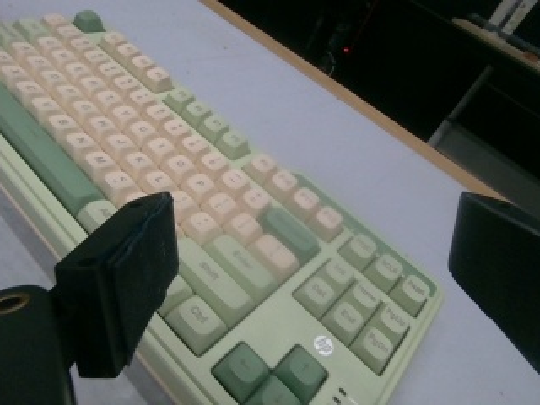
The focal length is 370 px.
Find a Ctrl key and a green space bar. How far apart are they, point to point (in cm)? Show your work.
Ctrl key: pixel (194, 321), depth ≈ 15.8 cm
Green space bar: pixel (58, 171), depth ≈ 19.0 cm
Offset across the image ≈ 10.4 cm
Depth offset = 19.0 - 15.8 = 3.2 cm
Total distance = √(offset across the image² + depth offset²) = √(10.4² + 3.2²) = 10.9 cm
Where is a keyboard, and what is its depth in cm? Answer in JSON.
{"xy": [291, 321], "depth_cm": 18.1}
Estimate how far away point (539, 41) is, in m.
1.14
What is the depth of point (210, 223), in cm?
19.9
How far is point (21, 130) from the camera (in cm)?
20.1
